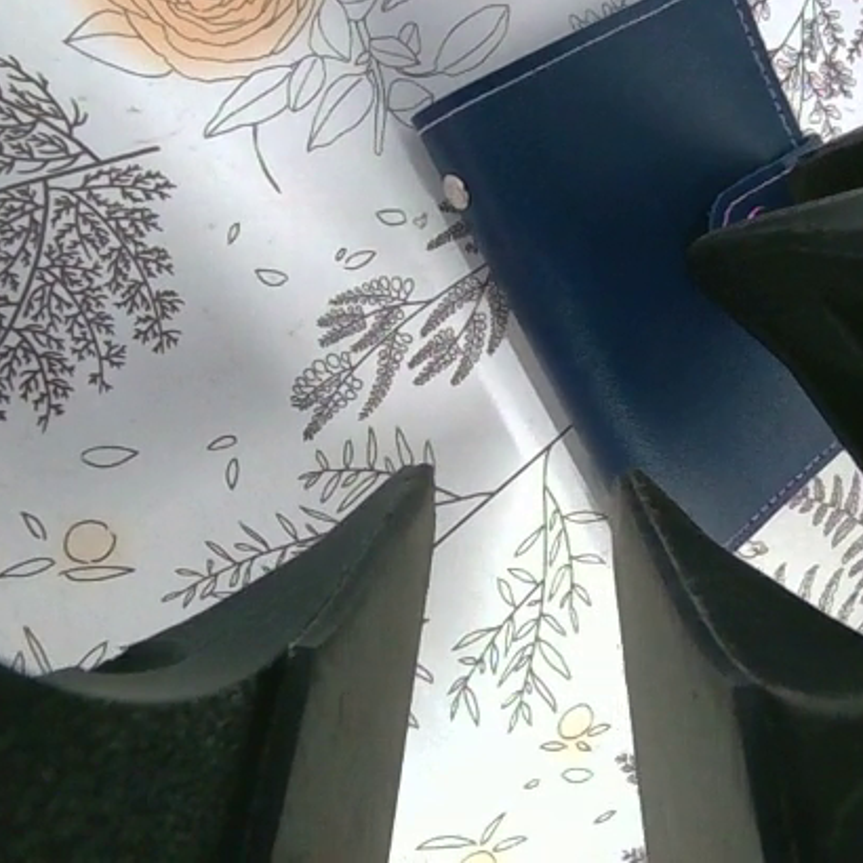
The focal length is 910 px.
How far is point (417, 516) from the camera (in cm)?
13.5
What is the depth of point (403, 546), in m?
0.119
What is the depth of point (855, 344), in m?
0.143
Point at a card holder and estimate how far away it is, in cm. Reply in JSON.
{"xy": [621, 142], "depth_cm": 17.2}
